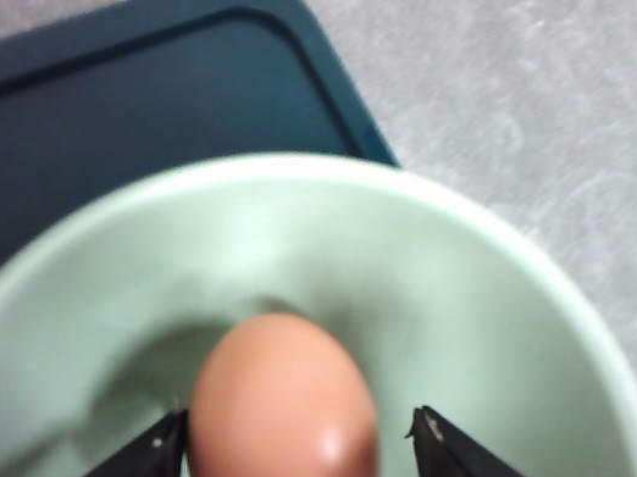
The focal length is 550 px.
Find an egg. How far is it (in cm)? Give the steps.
Pixel: (283, 427)
Opposite edges: (189, 449), (376, 449)
Span in pixels = 376 - 189 = 187 px
Physical span: about 3.8 cm
Distance from the camera = focal length * physical span / span in pixels = 550 * 3.8 / 187 = 11.2 cm
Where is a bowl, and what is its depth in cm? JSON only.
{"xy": [86, 340], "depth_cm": 11.2}
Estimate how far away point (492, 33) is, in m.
0.212
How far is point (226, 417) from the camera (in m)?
0.109
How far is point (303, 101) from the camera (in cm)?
18.0
